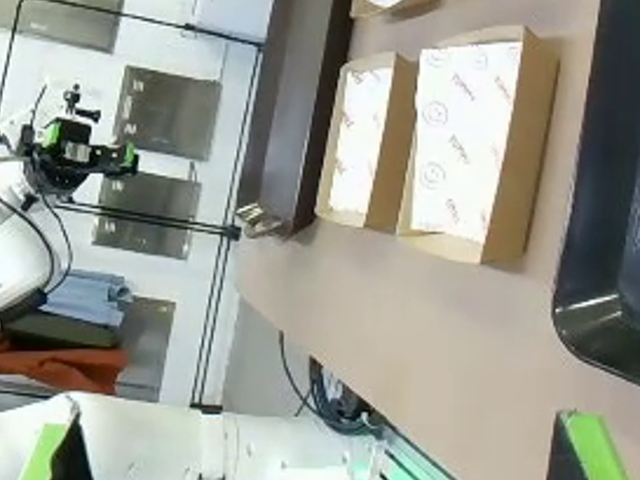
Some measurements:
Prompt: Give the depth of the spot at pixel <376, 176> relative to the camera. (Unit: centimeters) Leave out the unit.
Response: 67.4

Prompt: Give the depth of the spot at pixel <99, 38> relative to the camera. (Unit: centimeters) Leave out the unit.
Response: 400.0

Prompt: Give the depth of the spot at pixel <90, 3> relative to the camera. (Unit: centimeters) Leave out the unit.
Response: 396.8

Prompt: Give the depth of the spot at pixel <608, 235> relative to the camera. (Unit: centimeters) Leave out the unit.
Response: 39.8

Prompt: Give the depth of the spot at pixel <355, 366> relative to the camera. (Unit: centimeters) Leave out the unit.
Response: 71.4

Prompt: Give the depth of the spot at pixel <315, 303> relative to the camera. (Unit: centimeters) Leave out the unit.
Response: 83.5

